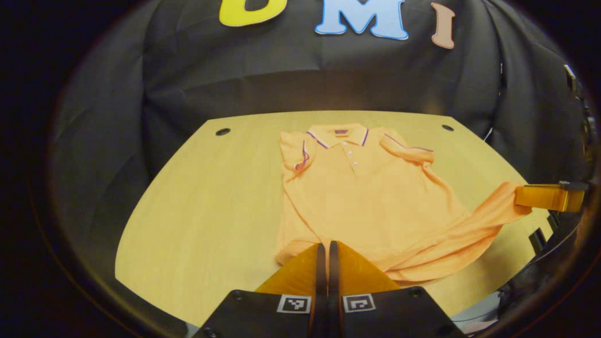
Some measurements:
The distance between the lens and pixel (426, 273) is 164mm.
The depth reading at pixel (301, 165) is 401mm.
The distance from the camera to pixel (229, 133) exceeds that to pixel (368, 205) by 306mm.
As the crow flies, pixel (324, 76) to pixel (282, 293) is 741mm.
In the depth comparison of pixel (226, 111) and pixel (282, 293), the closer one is pixel (282, 293).
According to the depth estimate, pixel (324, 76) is 630mm from the camera.
